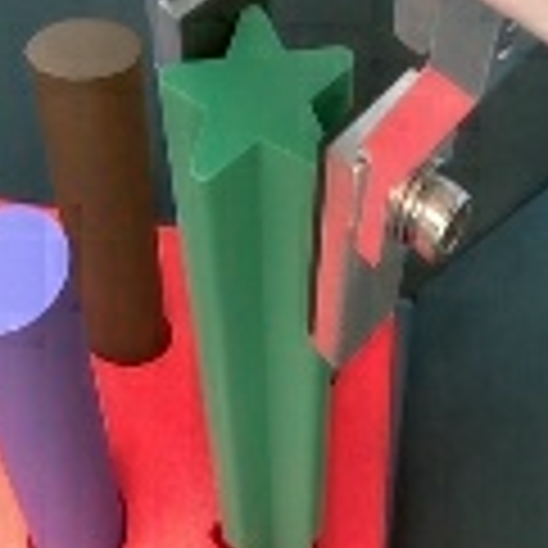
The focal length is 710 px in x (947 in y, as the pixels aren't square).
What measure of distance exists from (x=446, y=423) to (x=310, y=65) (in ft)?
0.656

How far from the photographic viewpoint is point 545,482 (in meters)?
0.251

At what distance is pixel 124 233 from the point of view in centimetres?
24.4

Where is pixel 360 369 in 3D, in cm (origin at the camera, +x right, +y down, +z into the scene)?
(3.5, 2.9, 28.5)

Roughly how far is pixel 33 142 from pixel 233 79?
10.95 inches

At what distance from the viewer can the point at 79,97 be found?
21.2 centimetres

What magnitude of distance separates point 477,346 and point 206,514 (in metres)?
0.138

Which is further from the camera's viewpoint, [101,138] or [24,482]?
[101,138]

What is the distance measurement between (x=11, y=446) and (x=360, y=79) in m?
0.204

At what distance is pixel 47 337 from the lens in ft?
0.552

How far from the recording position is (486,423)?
0.288m

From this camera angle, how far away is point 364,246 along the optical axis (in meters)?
0.120

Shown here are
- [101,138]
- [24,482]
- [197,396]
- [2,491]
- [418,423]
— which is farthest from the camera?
[418,423]

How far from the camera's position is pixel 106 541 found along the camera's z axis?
227 millimetres

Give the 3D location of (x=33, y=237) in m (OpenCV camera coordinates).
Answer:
(-0.060, -0.007, 0.176)

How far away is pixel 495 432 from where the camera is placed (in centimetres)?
28.2

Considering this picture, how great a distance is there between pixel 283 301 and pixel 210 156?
0.106 ft

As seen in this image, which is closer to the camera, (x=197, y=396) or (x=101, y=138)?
(x=101, y=138)

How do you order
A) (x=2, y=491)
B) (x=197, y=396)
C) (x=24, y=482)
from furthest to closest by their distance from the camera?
(x=197, y=396) > (x=2, y=491) > (x=24, y=482)

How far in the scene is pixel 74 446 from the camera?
0.633 feet

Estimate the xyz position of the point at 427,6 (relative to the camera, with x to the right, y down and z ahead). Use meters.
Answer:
(0.021, -0.028, 0.103)

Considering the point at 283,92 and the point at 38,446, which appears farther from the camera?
the point at 38,446

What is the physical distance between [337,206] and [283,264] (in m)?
0.023
